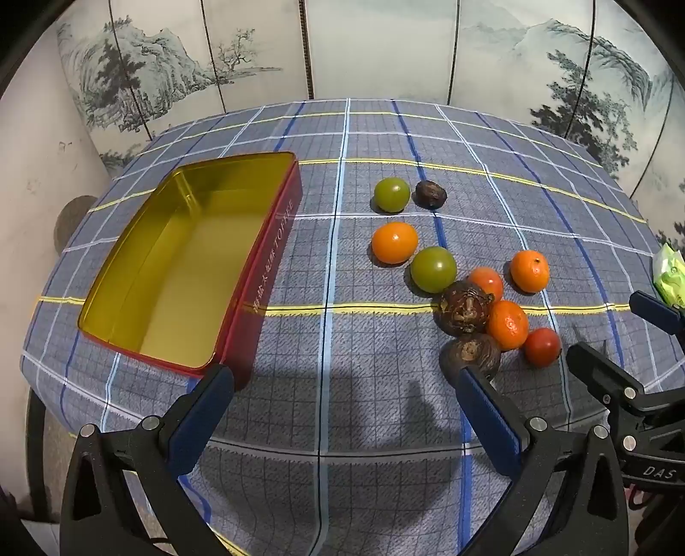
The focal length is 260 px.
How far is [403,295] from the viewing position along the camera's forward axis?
20.6 cm

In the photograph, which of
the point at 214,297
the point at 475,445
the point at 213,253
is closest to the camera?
the point at 475,445

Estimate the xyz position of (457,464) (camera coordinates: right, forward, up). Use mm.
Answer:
(75, 132, -115)

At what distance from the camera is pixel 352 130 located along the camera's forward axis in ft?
1.261

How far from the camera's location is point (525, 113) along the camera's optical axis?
62.2 cm

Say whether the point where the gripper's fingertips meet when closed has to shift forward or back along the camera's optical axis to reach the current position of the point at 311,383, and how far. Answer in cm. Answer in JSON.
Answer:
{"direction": "forward", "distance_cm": 4.1}

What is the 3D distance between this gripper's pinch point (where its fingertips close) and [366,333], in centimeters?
6.2

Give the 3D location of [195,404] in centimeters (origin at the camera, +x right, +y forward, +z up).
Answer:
(-5.0, 7.3, -3.9)

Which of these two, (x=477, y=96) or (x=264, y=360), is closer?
(x=264, y=360)

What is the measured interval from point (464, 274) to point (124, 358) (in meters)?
0.325

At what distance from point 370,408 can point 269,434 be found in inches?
2.75

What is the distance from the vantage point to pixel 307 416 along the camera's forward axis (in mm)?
158

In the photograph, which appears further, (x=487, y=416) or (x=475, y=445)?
(x=475, y=445)

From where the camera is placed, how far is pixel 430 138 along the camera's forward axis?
0.368 meters

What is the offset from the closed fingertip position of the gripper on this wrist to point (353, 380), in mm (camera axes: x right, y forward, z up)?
(7, 40, -27)

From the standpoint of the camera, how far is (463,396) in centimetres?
9.6

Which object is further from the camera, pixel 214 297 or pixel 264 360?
pixel 214 297

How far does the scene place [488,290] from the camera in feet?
0.580

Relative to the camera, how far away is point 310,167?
12.54 inches

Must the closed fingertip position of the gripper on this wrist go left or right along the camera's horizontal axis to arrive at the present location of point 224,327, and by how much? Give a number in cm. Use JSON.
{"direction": "left", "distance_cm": 7.0}

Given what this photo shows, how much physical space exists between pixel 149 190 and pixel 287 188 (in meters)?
0.307

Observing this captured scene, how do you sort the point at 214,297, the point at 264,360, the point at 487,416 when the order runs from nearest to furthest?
the point at 487,416 → the point at 264,360 → the point at 214,297

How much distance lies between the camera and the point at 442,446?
140 mm

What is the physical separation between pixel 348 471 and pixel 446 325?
12.1cm

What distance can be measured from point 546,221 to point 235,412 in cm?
39.1

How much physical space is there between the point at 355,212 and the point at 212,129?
0.459m

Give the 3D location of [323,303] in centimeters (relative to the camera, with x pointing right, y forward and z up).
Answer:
(-1.6, 20.5, -1.1)
